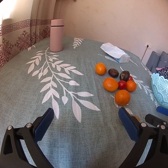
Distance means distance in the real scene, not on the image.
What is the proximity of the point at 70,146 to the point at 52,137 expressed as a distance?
34 mm

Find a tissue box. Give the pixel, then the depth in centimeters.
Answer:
(118, 55), 34.4 centimeters

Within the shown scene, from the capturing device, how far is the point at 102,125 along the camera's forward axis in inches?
5.49

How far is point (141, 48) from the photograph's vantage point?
103.7 centimetres

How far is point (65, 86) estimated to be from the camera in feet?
0.657

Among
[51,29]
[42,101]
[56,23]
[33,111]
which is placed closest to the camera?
[33,111]

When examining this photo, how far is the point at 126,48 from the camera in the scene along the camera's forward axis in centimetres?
106.0

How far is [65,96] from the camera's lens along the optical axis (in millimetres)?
177

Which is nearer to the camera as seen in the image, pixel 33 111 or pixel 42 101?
pixel 33 111

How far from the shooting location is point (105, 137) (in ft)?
0.390

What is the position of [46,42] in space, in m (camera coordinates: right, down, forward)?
(-0.233, -0.258, 0.407)

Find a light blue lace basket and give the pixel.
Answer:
(164, 90)

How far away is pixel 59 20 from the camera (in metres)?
0.248

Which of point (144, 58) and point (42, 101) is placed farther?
point (144, 58)

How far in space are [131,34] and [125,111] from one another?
52.15 inches

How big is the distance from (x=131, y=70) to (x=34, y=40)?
64.3 centimetres

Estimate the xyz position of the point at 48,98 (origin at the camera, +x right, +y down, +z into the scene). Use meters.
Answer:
(-0.078, 0.032, 0.162)

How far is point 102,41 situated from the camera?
1008mm

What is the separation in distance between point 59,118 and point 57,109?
2.0 cm

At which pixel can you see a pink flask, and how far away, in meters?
(56, 35), 0.297 meters
